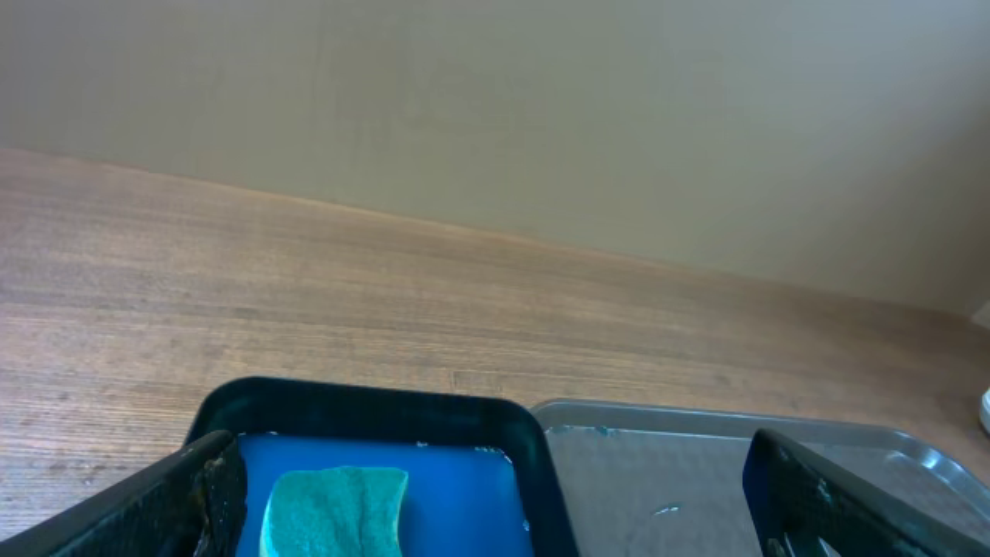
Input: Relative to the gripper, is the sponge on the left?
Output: Yes
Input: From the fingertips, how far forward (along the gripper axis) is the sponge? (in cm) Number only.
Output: 9
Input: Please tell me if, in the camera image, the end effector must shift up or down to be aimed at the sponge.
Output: down
